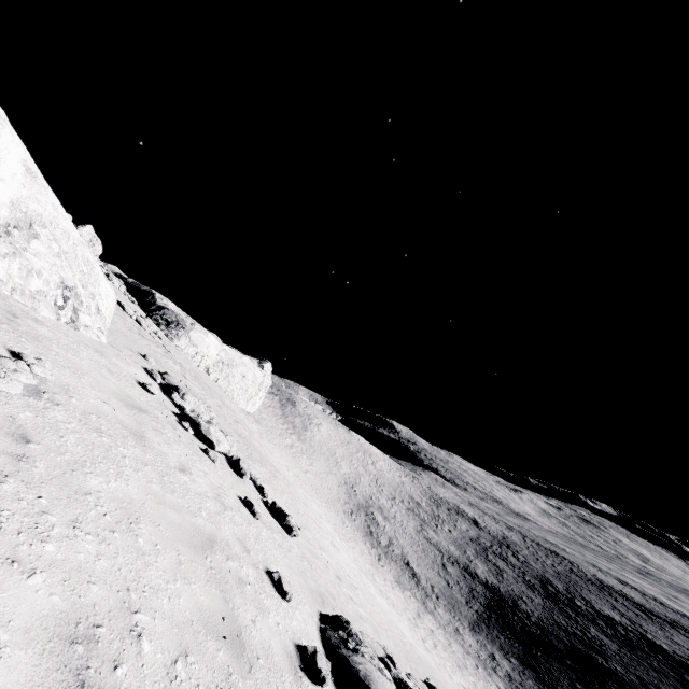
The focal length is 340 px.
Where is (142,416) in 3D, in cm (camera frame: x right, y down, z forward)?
(-463, 164, 791)

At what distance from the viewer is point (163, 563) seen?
393cm

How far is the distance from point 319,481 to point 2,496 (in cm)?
5096

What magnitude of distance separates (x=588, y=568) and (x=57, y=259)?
106239mm

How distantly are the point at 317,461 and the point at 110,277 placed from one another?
39.3 metres

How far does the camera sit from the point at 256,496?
11.2m

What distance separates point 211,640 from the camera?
3557mm

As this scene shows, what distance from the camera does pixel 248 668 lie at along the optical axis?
3.68 metres

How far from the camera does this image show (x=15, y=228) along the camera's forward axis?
7605 millimetres

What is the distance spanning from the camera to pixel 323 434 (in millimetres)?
69250

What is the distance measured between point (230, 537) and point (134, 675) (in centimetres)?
400

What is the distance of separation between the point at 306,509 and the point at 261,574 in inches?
554

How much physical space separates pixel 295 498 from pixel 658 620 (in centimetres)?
7956

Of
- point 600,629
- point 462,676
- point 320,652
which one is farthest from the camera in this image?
point 600,629

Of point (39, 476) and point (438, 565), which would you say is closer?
point (39, 476)

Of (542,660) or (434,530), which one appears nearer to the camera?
(542,660)

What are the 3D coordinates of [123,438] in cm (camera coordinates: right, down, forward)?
(-381, 162, 593)

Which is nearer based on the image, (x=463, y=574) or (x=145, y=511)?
(x=145, y=511)

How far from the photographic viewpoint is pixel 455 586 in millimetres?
46156

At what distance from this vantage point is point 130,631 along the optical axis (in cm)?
281

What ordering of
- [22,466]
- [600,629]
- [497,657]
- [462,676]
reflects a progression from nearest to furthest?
[22,466] < [462,676] < [497,657] < [600,629]

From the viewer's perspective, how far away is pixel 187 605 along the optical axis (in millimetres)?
3691

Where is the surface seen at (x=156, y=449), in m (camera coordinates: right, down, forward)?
(-3.74, 2.09, 6.87)
